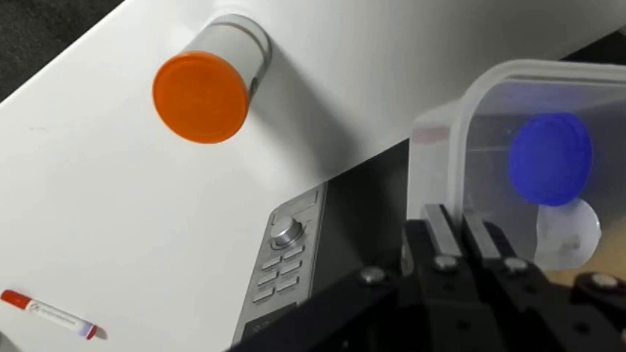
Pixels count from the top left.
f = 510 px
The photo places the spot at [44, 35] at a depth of 1508 millimeters.
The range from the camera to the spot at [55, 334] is 776 millimeters.
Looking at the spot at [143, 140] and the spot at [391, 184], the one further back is the spot at [143, 140].
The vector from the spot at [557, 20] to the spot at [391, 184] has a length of 218 millimeters.
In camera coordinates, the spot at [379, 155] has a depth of 545 millimeters.
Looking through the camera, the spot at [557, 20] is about 471 millimeters away.
